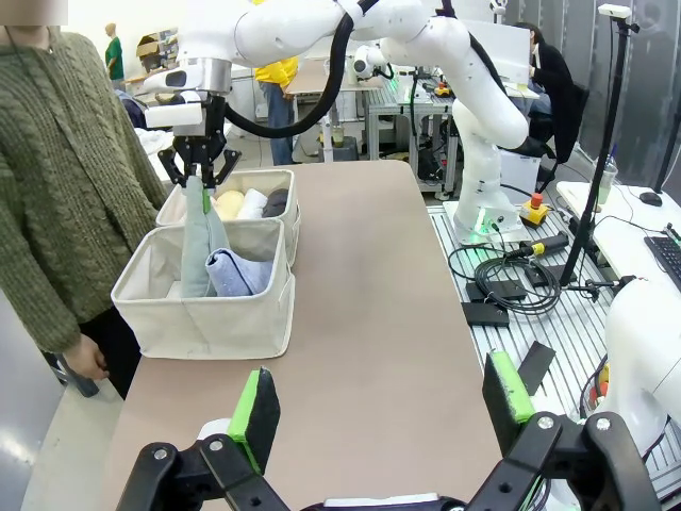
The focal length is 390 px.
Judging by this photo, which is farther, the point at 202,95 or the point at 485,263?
the point at 485,263

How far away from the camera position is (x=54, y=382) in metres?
1.48

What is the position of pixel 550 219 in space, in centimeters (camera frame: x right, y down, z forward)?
(70.5, -13.0, 114.4)

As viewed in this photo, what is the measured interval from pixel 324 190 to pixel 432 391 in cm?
67.8

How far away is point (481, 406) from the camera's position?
53.2 cm

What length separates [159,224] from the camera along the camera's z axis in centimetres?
73.3

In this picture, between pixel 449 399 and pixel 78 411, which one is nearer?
pixel 449 399

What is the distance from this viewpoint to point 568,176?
288.2 centimetres

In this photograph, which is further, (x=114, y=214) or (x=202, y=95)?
(x=114, y=214)

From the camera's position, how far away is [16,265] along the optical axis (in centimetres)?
48.1

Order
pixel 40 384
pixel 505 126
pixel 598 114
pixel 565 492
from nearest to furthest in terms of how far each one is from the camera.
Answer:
1. pixel 565 492
2. pixel 505 126
3. pixel 40 384
4. pixel 598 114

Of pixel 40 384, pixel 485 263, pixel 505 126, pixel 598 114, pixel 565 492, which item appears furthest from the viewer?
pixel 598 114

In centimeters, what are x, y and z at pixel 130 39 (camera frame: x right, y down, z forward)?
(-249.1, -262.8, 363.0)

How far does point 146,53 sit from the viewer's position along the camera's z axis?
3696mm

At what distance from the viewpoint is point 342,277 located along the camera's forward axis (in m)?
0.78

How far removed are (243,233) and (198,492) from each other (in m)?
0.67

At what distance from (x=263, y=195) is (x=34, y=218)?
537 millimetres

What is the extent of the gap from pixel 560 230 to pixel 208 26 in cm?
112.4

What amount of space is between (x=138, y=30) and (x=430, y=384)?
4.88m

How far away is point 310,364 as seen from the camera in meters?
0.62

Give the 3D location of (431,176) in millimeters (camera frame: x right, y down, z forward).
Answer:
(748, -663, 2984)

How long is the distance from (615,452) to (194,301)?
0.55 metres

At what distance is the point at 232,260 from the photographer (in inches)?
22.52
